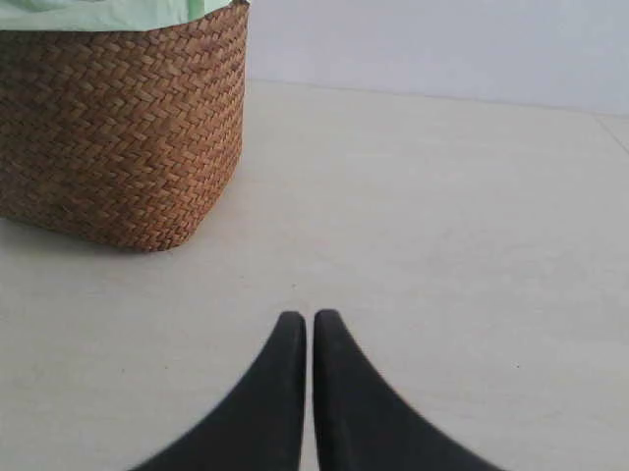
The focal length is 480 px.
Is the point at (337, 80) at less than 28 cm from the camera? True or false? Answer: False
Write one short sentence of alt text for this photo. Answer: A dark gripper points across a pale, mostly empty surface toward a brown woven basket with light green material at its top.
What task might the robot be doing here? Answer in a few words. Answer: Possibly moving something to or from a basket
Ranking the point at (625, 86) and the brown woven wastebasket at pixel (118, 128) by distance from the camera, which comes out farther? Answer: point at (625, 86)
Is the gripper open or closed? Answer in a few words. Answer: Closed, or nearly so
